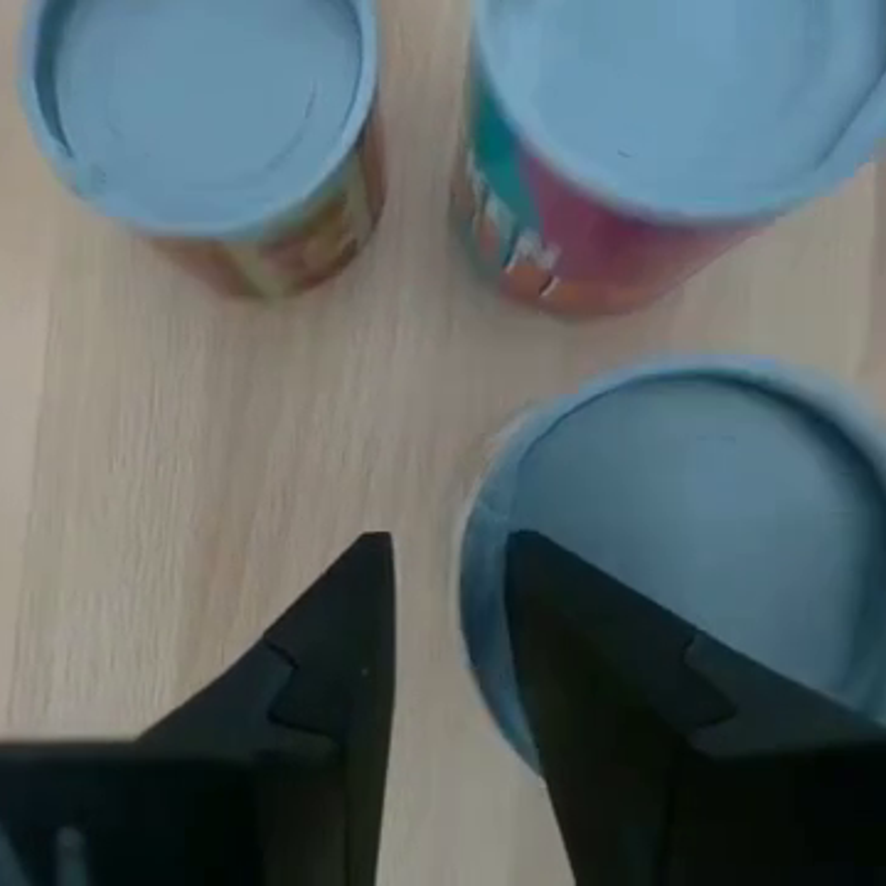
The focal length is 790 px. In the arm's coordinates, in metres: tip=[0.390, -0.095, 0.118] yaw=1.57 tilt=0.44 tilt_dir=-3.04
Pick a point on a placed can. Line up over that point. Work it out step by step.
Placed can: pixel (198, 99)
Where the gripper would land: (436, 543)
Error right in the picture ~ -0.044 m
Error up in the picture ~ 0.084 m
Picture right, in the arm's axes = (cos(yaw), sin(yaw)) = (cos(1.57), sin(1.57)) = (0.001, 1.000)
Picture up, in the arm's axes = (-sin(yaw), cos(yaw)) = (-1.000, 0.001)
Move = error right * picture right + error up * picture up = -0.044 * (0.001, 1.000) + 0.084 * (-1.000, 0.001) = (-0.084, -0.044) m
Goal = tip + move = (0.390, -0.095) + (-0.084, -0.044) = (0.306, -0.139) m
Distance to move = sqrt((-0.084)**2 + (-0.044)**2) = 0.095 m
Lined up before the move (within 0.02 m)? 0.095 >= 0.02, so no
